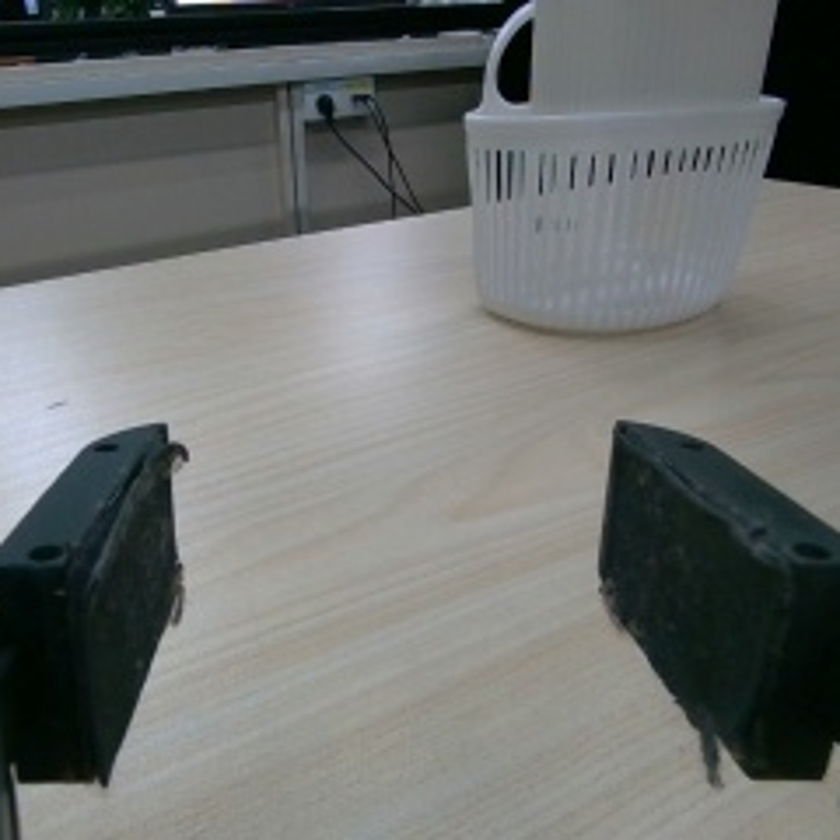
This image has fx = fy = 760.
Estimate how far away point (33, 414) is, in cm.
31.2
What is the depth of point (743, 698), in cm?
7.5
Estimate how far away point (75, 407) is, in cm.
31.4
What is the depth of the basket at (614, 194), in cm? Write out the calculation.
True size ≈ 12.8 cm
Edge pixels: (470, 177), (748, 230)
Size in pixels = sqrt((748 - 470)^2 + (230 - 177)^2) = 283 px
Distance = focal length * true size / size in pixels = 760 * 12.8 / 283 = 34.4 cm
